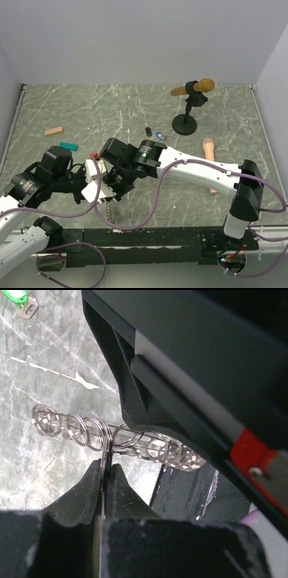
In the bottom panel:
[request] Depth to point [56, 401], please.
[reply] about 30.1 cm
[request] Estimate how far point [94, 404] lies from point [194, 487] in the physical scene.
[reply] about 15.9 cm
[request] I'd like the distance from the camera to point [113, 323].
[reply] about 7.8 cm
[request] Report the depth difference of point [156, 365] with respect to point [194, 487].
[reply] about -25.7 cm
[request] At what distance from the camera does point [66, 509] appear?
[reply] about 7.7 cm
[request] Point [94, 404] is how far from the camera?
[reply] about 30.9 cm
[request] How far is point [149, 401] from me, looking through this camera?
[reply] about 11.1 cm
